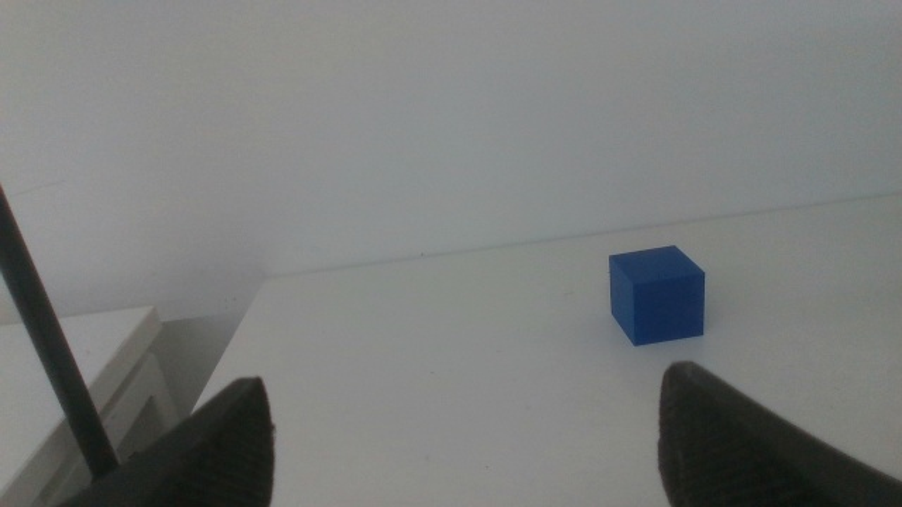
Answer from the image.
Need the left-right offset of the blue cube located at (658, 295) wrt the fingertips.
A) left 135 mm
B) right 135 mm

B) right 135 mm

How far must you still advance to be level with the blue cube located at (658, 295)?
A) 286 mm
B) 148 mm

A) 286 mm

